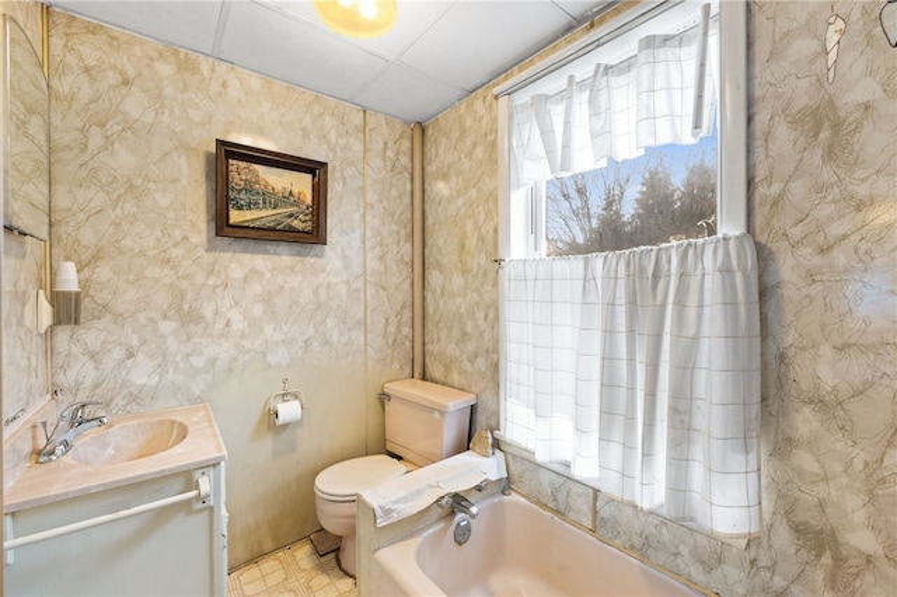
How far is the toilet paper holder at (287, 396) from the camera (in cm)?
194.8
